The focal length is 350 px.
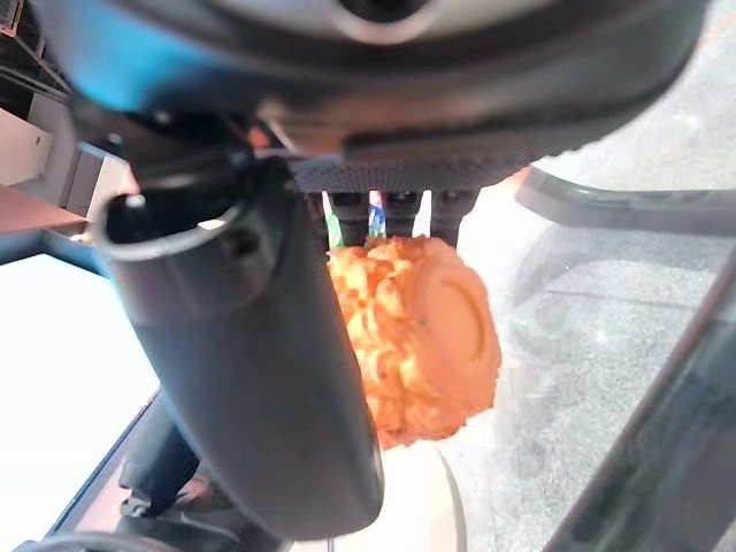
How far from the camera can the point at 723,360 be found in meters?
0.167

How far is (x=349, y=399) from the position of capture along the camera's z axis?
0.250ft

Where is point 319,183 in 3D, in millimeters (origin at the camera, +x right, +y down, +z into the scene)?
(-10, -22, 73)

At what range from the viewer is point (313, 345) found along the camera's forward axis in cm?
6.5

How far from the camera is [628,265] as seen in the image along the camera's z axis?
55.1cm

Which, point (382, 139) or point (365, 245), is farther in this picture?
point (365, 245)

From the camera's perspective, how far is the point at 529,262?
73.0 centimetres

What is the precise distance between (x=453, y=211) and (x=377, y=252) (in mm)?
34

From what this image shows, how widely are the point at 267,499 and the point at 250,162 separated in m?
0.071

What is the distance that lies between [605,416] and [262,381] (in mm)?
611

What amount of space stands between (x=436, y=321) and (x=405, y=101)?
66mm

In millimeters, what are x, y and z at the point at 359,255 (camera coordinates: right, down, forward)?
(-2, -10, 117)

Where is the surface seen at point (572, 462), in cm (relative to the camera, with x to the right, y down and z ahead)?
(32.1, 27.6, 53.3)

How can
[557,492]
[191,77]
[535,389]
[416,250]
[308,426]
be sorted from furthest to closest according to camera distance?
1. [535,389]
2. [557,492]
3. [416,250]
4. [308,426]
5. [191,77]

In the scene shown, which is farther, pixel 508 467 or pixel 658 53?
pixel 508 467

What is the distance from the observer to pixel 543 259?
0.703m

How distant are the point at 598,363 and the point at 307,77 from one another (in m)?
0.638

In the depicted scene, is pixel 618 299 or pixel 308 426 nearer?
pixel 308 426

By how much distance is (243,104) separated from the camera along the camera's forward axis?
1.89 inches

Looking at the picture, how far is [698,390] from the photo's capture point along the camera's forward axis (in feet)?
0.560

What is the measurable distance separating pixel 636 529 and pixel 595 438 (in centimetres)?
41.4

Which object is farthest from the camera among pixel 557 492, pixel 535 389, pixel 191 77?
pixel 535 389

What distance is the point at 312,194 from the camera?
12.5cm
